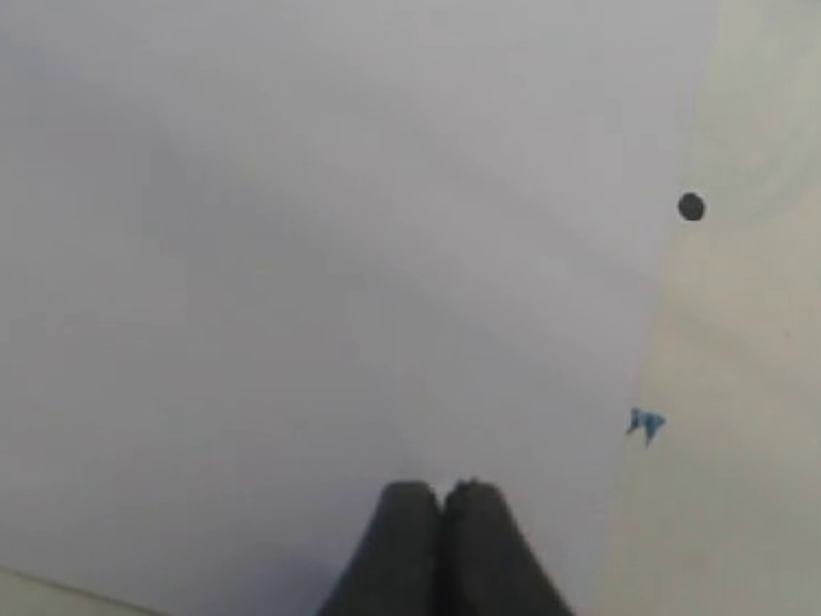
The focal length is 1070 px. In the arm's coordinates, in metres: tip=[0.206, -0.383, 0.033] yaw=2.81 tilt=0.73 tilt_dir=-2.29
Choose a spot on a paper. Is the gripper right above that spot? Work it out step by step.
Paper: at (171, 173)
Where the gripper would land: (429, 565)
Error right in the picture ≈ -0.032 m
Error up in the picture ≈ 0.044 m
Picture right, in the arm's axes = (cos(yaw), sin(yaw)) = (cos(2.81), sin(2.81)) = (-0.946, 0.326)
Picture up, in the arm's axes = (-sin(yaw), cos(yaw)) = (-0.326, -0.946)
Move = error right × picture right + error up × picture up = -0.032 × (-0.946, 0.326) + 0.044 × (-0.326, -0.946) = (0.016, -0.052) m
New position = tip + move = (0.206, -0.383) + (0.016, -0.052) = (0.222, -0.435) m
Length of the move = √(0.016² + (-0.052)²) = 0.054 m
Lined up (within 0.02 m)? 0.054 ≥ 0.02, so no
